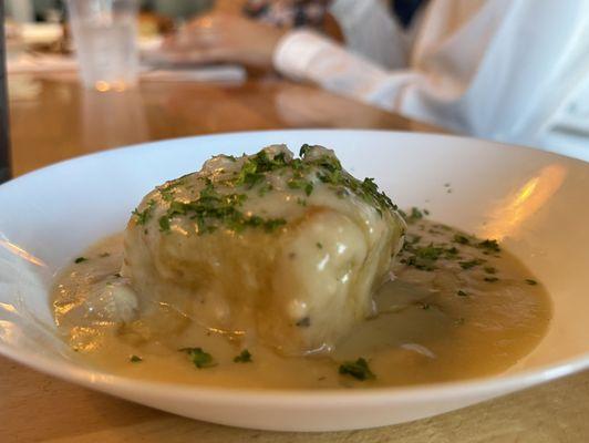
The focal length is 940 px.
Would you say the brown gravy pool lies more than 38 centimeters from where the camera is?
No
Quick sanity check: point (83, 248) more than 60 centimeters out from the camera?
No
How far is the brown gravy pool at pixel (398, 343) located from point (83, 248)?
13.2 centimeters
Which object lies further away from the lens, point (405, 307) or point (103, 199)?
Point (103, 199)
I want to know how far point (327, 287) is from point (103, 199).
13.5 centimeters
camera to point (327, 287) distance pls
27.6 centimeters
